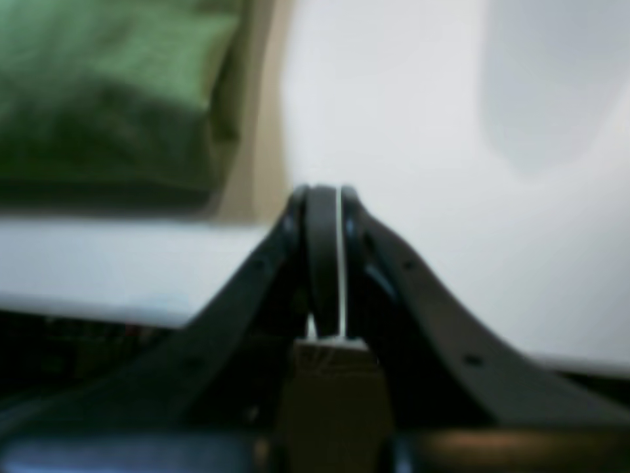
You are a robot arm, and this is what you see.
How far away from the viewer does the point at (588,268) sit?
Roughly 0.174 meters from the viewpoint.
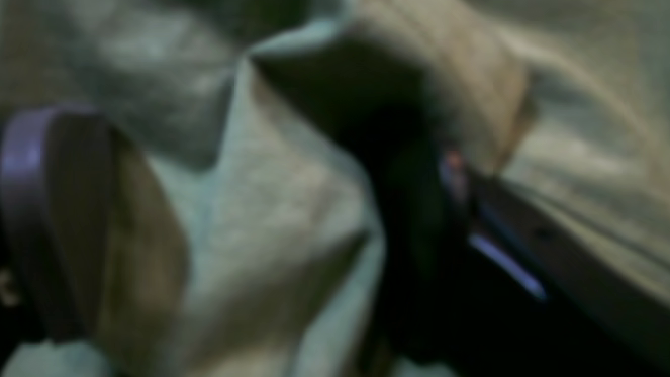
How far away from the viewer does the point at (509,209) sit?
Roughly 0.085 meters from the viewpoint.
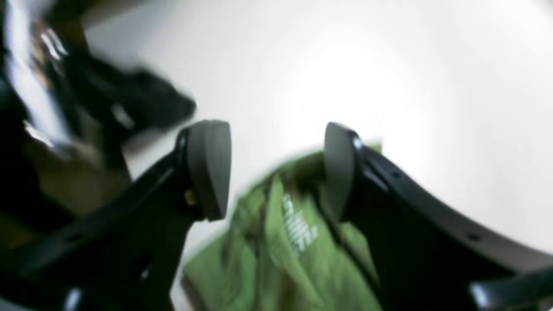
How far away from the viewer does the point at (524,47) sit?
Roughly 0.271 meters from the viewpoint.
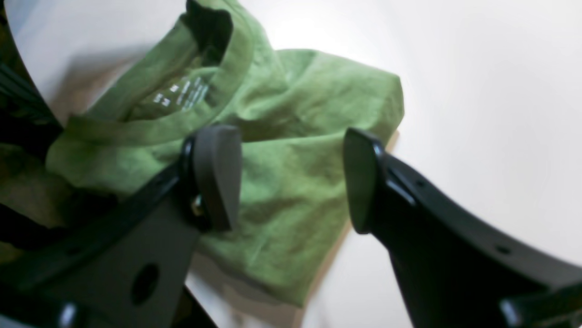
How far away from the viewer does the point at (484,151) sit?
Roughly 0.217 meters from the viewpoint.
